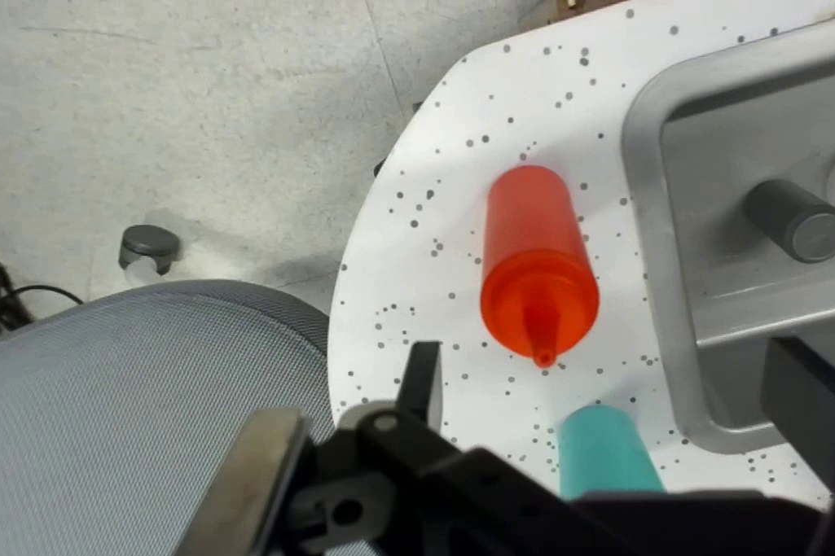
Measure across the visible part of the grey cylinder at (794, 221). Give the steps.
Real size ≈ 2.7 cm
Edge pixels: (775, 244), (815, 196)
Size in pixels = √((815 − 775)² + (244 − 196)²) = 62 px
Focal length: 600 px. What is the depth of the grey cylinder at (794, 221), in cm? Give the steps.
Depth = focal length × real size / size in pixels = 600 × 2.7 / 62 = 26.1 cm
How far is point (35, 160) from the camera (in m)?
0.784
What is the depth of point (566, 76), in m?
0.223
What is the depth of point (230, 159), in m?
0.782
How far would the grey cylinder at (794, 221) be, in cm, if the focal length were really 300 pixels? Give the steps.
Depth = focal length × real size / size in pixels = 300 × 2.7 / 62 = 13.1 cm
